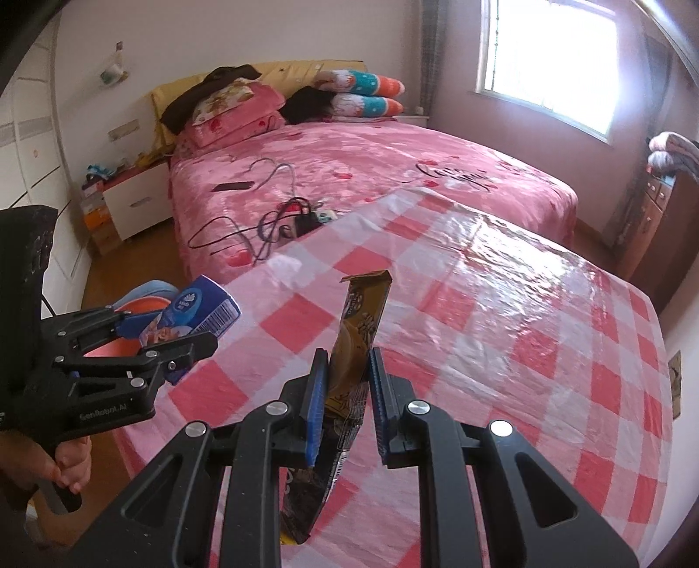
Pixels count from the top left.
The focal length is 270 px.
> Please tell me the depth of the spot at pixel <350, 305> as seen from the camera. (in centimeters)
11.8 centimeters.
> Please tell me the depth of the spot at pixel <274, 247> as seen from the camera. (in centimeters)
50.6 centimeters.
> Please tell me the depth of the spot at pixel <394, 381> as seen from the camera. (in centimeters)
9.2 centimeters.
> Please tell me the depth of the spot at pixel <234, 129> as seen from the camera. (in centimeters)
128.2 centimeters.
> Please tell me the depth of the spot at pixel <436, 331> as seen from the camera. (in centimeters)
24.8 centimeters.
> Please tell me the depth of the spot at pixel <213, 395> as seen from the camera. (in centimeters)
19.1 centimeters.
